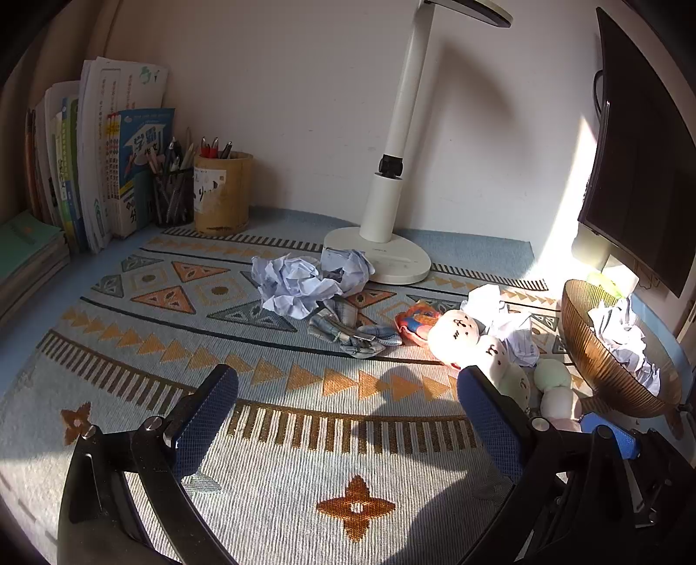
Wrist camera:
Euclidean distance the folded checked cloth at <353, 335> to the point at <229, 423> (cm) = 12.1
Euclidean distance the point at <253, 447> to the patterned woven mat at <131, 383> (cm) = 10.9
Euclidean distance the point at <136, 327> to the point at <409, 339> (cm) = 26.0
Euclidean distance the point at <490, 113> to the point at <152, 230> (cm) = 61.2
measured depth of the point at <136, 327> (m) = 0.190
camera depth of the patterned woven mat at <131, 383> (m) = 0.145
